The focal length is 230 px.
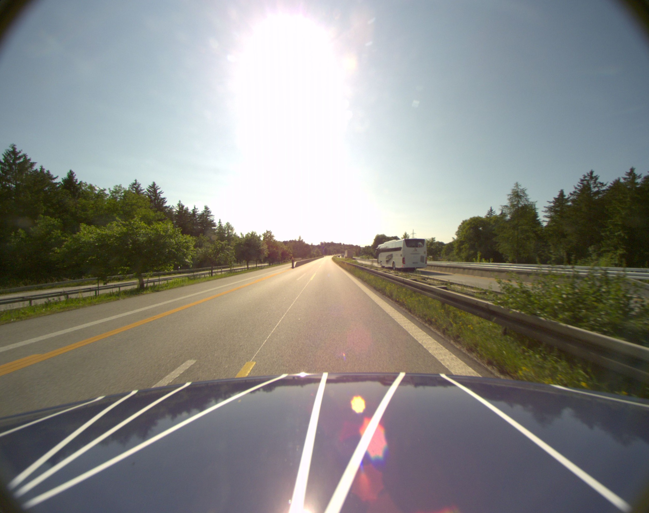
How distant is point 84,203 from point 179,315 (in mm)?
48478

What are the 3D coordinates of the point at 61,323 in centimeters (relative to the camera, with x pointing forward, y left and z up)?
(627, 726, -177)

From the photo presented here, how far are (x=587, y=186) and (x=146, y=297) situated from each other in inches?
3207

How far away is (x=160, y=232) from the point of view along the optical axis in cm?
1355

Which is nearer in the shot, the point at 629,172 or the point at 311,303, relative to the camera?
the point at 311,303

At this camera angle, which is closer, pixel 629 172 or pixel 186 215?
pixel 629 172

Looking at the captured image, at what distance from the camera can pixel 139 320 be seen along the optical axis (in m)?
6.35

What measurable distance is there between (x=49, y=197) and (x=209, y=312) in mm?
47070

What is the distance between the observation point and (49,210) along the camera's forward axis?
33.7 meters

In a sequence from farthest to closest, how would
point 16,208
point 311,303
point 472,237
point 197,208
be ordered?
point 197,208 > point 472,237 > point 16,208 > point 311,303

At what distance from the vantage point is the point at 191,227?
79345 mm

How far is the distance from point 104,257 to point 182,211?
2427 inches

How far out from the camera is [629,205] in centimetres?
3327

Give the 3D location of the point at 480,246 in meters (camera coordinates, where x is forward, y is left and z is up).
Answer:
(66.74, -45.28, 3.79)

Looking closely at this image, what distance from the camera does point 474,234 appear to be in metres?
67.2

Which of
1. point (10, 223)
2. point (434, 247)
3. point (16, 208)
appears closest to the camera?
point (434, 247)

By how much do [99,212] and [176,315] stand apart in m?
47.0

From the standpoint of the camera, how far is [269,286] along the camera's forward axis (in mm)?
13033

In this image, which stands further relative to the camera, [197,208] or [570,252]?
[197,208]

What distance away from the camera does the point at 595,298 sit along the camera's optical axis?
365 inches

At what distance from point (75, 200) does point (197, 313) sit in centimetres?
5438

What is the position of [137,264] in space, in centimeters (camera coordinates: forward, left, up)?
(1285, 1063, -28)

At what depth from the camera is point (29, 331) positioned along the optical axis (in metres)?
5.61
